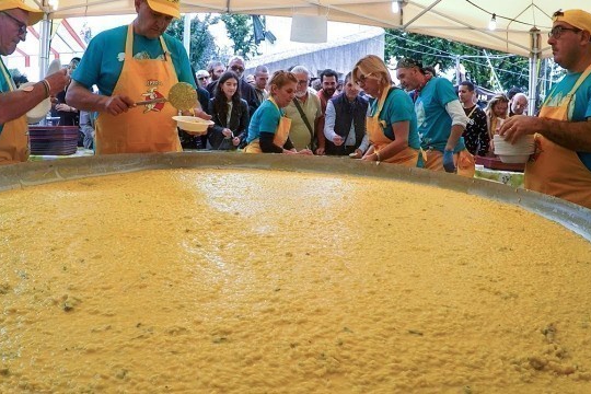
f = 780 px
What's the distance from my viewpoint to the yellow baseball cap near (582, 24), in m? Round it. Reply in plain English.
The distance between the lens and the yellow baseball cap near (582, 24) is 3.5 m.

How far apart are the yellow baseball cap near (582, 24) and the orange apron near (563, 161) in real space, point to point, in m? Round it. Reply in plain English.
The distance from the yellow baseball cap near (582, 24) to the orange apron near (563, 161) is 0.6 m.

